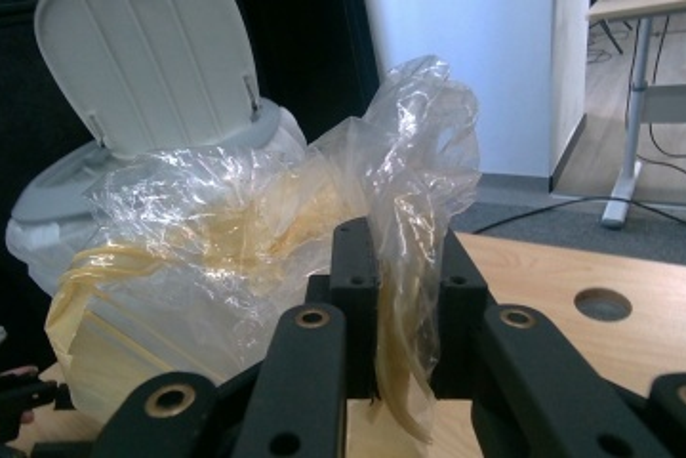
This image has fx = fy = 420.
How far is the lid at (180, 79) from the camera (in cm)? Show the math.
Real span ≈ 16.6 cm
Endpoints: (56, 79), (254, 79)
Span in the image = 254 − 56 = 198 px
Depth = focal length × real span ÷ span in the image = 420 × 16.6 ÷ 198 = 35.2 cm
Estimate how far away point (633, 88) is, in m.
1.49
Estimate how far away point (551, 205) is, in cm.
166.4
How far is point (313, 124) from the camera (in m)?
1.61
